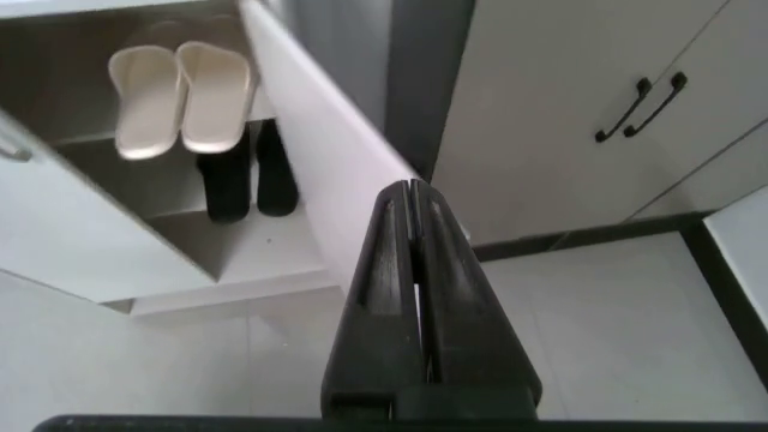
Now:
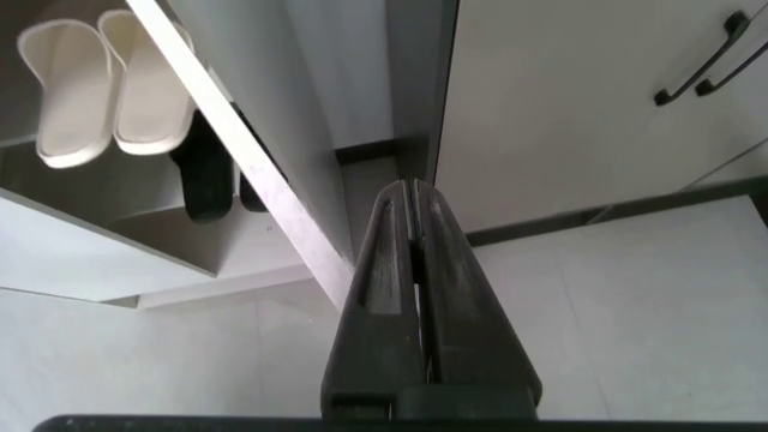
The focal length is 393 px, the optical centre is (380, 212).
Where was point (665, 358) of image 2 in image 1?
[616, 370]
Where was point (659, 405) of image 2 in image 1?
[611, 412]
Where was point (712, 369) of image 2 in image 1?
[654, 380]
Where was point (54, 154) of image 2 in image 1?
[130, 147]
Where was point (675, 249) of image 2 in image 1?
[622, 275]
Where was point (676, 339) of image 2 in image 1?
[624, 353]
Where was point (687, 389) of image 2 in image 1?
[634, 398]
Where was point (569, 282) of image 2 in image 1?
[534, 301]
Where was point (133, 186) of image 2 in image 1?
[159, 190]
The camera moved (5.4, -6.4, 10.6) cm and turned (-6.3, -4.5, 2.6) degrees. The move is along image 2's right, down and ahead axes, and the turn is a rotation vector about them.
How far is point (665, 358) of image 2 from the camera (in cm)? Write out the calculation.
In image 1: (616, 370)
Lens distortion: small
Without the rotation = (616, 370) rotated by (6.3, 4.5, -2.6) degrees = (657, 317)
Disparity in y = 317 - 358 = -41 px
Pixels from centre = 317 - 212 = 105 px
Depth = (focal length × move down - pixels from centre × move ahead) / disparity = (393 × (-6.4) - 105 × 10.6) / (-41) = (-2515.2 - 1113) / (-41) = -3628.2 / (-41) = 88.5 cm
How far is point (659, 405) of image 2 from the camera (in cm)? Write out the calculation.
In image 1: (611, 412)
Lens distortion: small
Without the rotation = (611, 412) rotated by (6.3, 4.5, -2.6) degrees = (650, 358)
Disparity in y = 358 - 405 = -47 px
Pixels from centre = 358 - 212 = 146 px
Depth = (focal length × move down - pixels from centre × move ahead) / disparity = (393 × (-6.4) - 146 × 10.6) / (-47) = (-2515.2 - 1547.6) / (-47) = -4062.8 / (-47) = 86.4 cm
